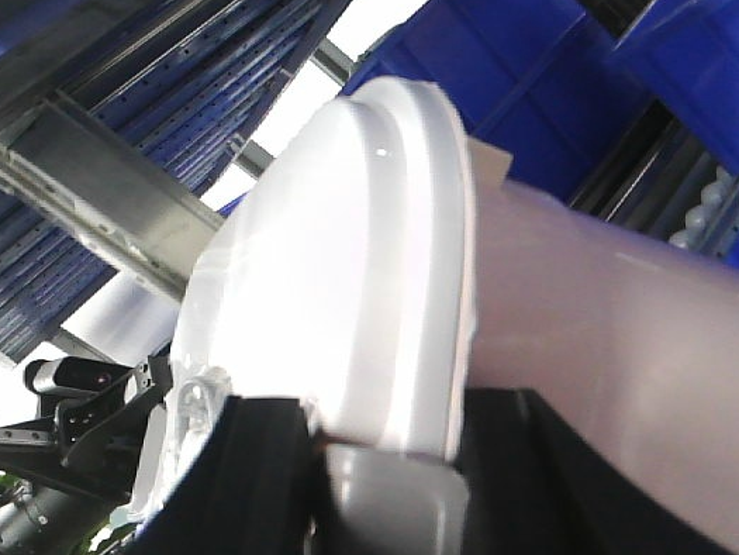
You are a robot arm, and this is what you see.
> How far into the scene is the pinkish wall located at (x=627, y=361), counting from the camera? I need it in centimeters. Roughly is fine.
13cm
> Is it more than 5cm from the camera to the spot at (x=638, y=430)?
yes
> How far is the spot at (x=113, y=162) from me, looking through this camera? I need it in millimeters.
544mm
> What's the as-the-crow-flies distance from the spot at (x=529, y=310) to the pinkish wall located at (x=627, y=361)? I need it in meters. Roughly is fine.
0.02m
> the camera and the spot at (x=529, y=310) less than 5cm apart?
no
